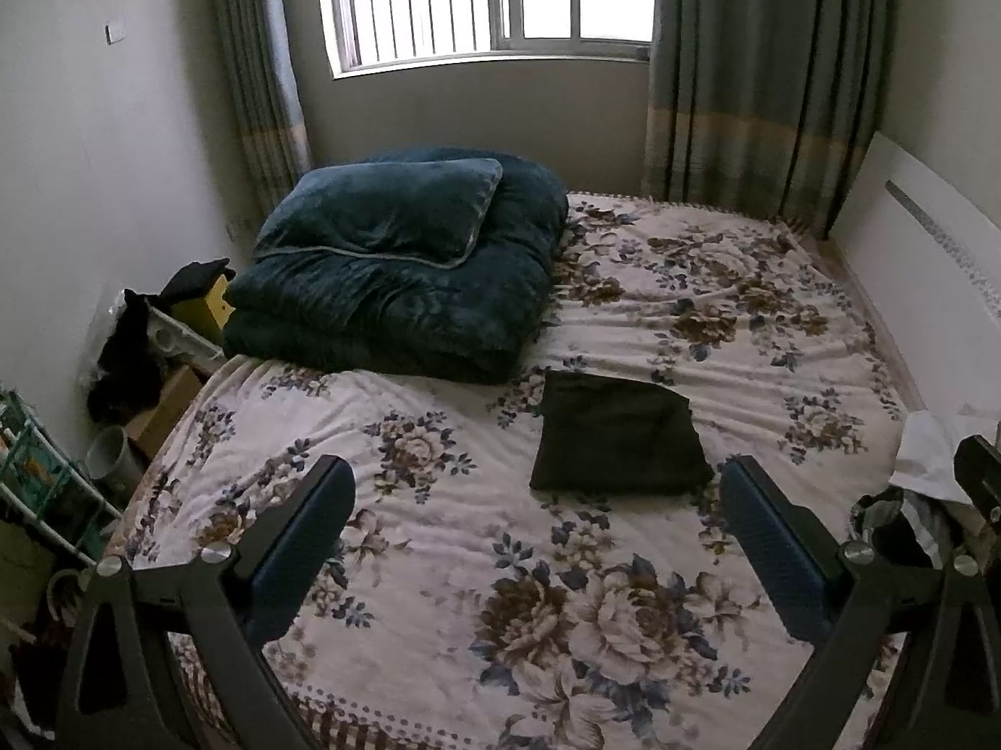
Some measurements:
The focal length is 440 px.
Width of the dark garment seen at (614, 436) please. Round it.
0.32 m
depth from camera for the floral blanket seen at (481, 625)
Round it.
0.59 m
